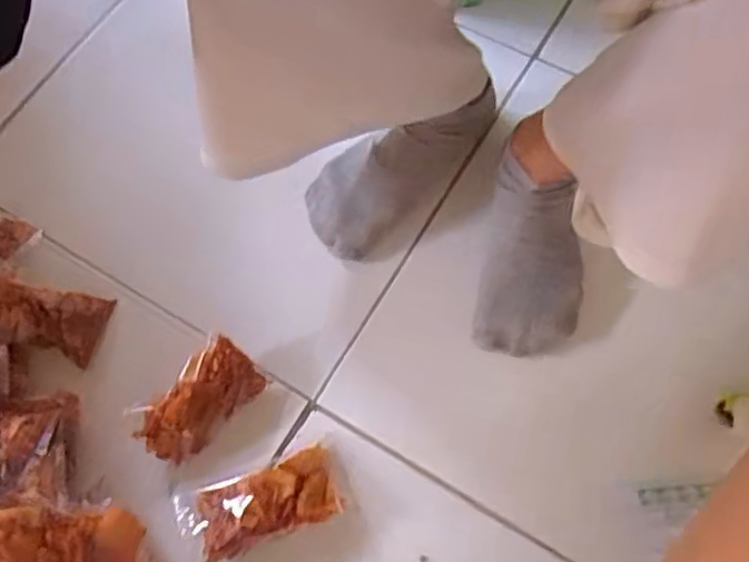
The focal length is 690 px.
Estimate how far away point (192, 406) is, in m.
0.519
